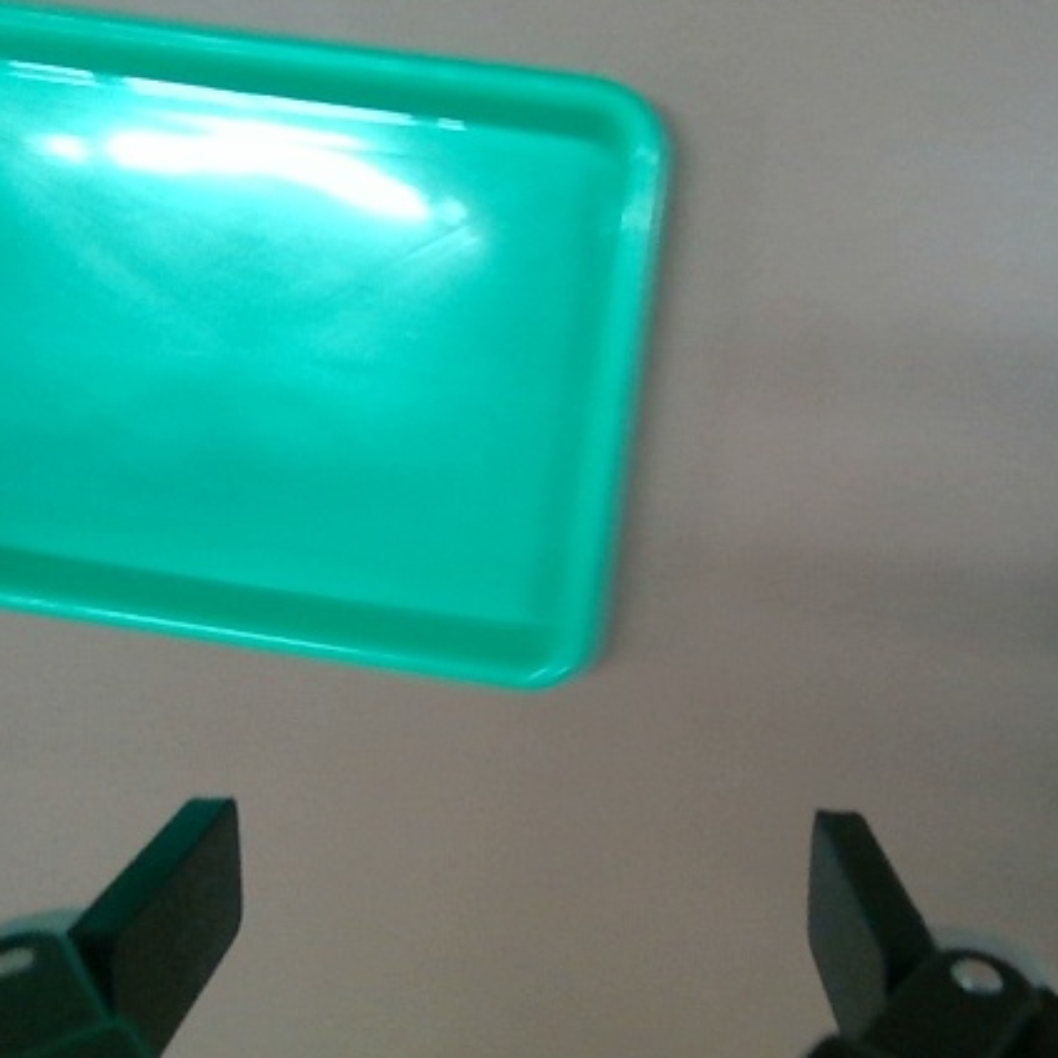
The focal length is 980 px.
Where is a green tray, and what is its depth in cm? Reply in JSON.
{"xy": [251, 364], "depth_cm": 41.8}
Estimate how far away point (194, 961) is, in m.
0.13
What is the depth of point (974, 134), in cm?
38.2
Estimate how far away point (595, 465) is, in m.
0.40
